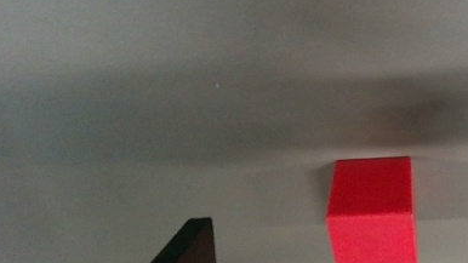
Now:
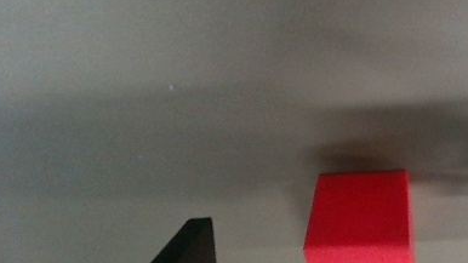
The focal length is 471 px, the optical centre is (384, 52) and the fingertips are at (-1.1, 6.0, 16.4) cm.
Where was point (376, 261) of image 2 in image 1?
[386, 229]
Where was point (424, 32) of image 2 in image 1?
[426, 15]
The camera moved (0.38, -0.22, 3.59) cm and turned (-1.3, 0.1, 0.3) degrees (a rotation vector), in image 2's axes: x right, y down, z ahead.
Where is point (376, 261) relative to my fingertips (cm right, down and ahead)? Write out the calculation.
In image 1: (386, 229)
Lens distortion: small
Corrected for the turn = (386, 229) rotated by (1.3, -0.1, -0.3) degrees = (386, 217)
Shift in y = 217 - 261 = -44 px
Pixels from centre = 217 - 52 = 165 px
Depth = (focal length × move down - pixels from centre × move ahead) / shift = (471 × (-0.22) - 165 × 3.59) / (-44) = (-103.62 - 592.35) / (-44) = -695.97 / (-44) = 15.8 cm
Right of the camera = (x - centre x) × depth / focal length = (376 - 384) × 15.8 / 471 = -0.3 cm
Down from the camera = (y - centre y) × depth / focal length = (261 - 52) × 15.8 / 471 = 7.0 cm
Offset = (right, down, depth) - fingertips = (-0.3, 7.0, 15.8) - (-1.1, 6.0, 16.4) = (0.8, 1.0, -0.6) cm
Would the fingertips close on that exact spot? maybe
